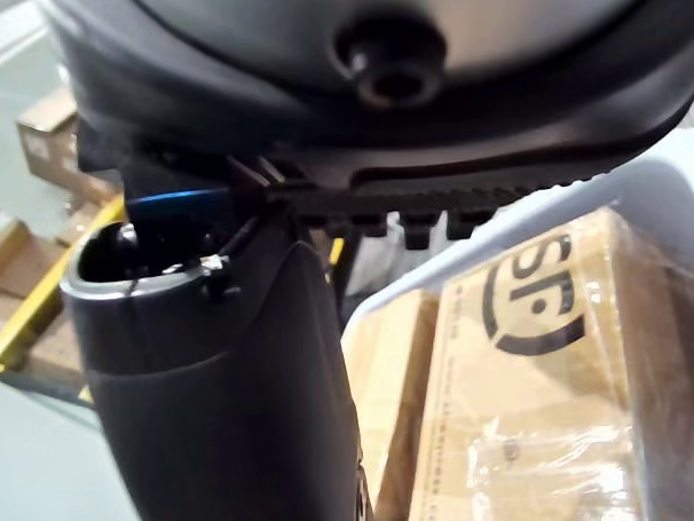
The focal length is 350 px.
Relative to the camera, the point at x=150, y=44 sits at a depth of 49 millimetres.
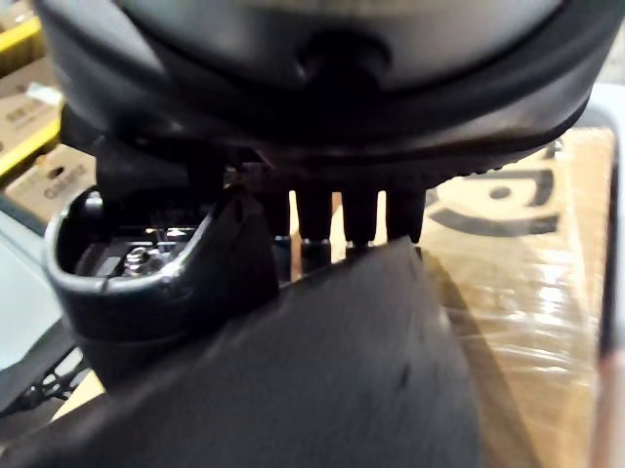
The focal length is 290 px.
Relative to the camera, the point at x=463, y=89 sits at a depth of 49 millimetres.
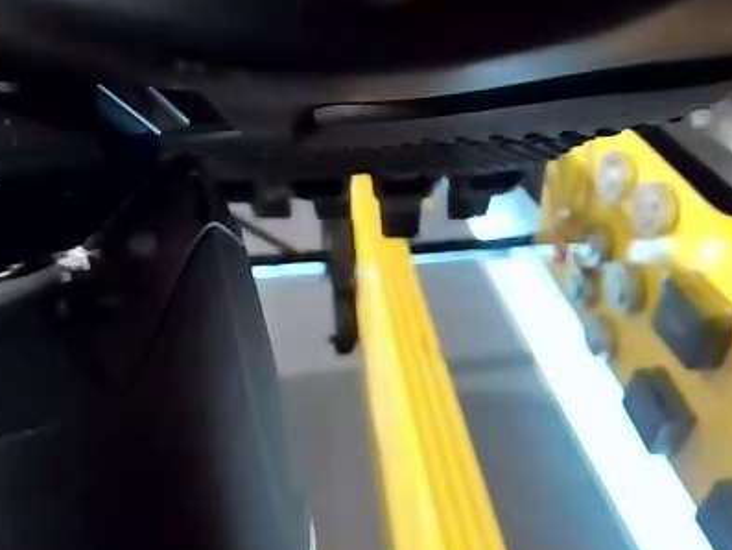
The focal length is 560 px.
Relative to the camera, the point at x=220, y=414 sits at a depth of 68 millimetres.
